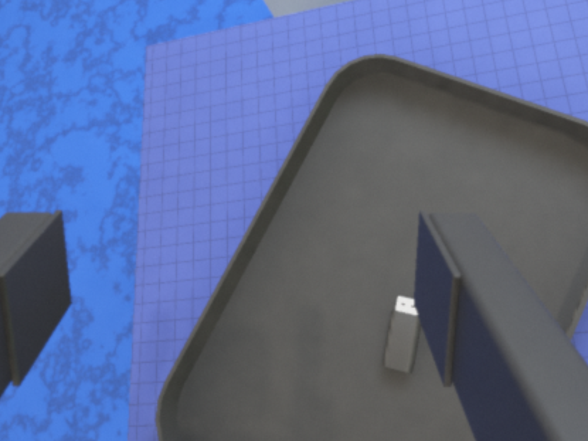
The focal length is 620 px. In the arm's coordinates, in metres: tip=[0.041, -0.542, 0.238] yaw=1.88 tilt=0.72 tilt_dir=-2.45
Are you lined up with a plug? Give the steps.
Plug: at (403, 336)
Where the gripper would land if lowered vertically: (409, 338)
Offset right in the picture ≈ -0.004 m
Offset up in the picture ≈ 0.001 m
Picture right, in the arm's axes = (cos(yaw), sin(yaw)) = (cos(1.88), sin(1.88)) = (-0.304, 0.953)
Picture up, in the arm's axes = (-sin(yaw), cos(yaw)) = (-0.953, -0.304)
Move = offset right * picture right + offset up * picture up = -0.004 * (-0.304, 0.953) + 0.001 * (-0.953, -0.304) = (0.000, -0.004) m
New position = tip + move = (0.041, -0.542) + (0.000, -0.004) = (0.041, -0.546) m
Distance to move = sqrt(0.000^2 + (-0.004)^2) = 0.004 m
Lined up (within 0.02 m)? 0.004 < 0.02, so yes
